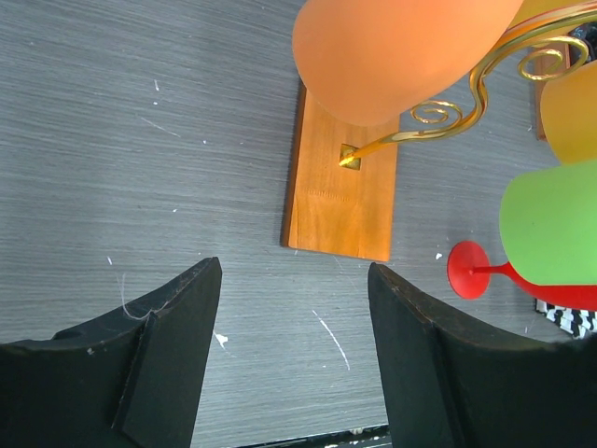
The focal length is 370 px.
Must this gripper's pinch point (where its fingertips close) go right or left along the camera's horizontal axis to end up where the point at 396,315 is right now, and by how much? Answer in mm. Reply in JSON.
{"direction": "right", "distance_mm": 31}

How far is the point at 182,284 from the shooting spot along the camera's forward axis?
4.39 inches

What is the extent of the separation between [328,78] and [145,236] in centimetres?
22.2

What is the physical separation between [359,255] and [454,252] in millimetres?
156

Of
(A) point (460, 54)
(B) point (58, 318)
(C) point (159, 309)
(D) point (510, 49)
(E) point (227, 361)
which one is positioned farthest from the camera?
(E) point (227, 361)

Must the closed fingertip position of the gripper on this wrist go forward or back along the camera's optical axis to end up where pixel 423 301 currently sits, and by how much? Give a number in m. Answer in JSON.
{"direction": "back", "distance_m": 0.050}

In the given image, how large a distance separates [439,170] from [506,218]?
23.9cm

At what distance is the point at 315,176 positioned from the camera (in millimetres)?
374

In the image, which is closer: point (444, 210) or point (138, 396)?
point (138, 396)

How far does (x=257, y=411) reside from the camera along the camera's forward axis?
0.350 metres

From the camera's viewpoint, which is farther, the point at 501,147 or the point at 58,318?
the point at 501,147

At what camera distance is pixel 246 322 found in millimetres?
353

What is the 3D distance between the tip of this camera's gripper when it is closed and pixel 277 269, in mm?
223

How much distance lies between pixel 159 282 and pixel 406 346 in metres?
0.276

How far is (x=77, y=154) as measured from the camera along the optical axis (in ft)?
1.016

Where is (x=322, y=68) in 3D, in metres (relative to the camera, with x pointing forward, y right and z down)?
(0.187, 0.012, -0.081)

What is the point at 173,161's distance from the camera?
34.0cm

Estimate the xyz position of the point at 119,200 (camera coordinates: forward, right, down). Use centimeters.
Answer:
(31.9, -15.7, -2.3)

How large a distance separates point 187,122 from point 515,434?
35.0 cm

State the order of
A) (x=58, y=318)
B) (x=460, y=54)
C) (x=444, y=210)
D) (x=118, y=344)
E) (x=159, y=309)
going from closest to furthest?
(x=118, y=344) < (x=159, y=309) < (x=460, y=54) < (x=58, y=318) < (x=444, y=210)

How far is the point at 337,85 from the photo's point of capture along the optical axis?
0.187m

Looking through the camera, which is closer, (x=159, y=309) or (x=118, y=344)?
(x=118, y=344)

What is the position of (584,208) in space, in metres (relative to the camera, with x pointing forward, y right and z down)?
(0.205, 0.162, -0.010)

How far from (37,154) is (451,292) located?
0.459 meters

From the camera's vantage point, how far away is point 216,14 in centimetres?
37.0

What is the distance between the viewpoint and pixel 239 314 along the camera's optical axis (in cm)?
35.1

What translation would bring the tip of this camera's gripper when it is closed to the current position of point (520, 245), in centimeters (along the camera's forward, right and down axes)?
(8.7, 14.8, -0.4)
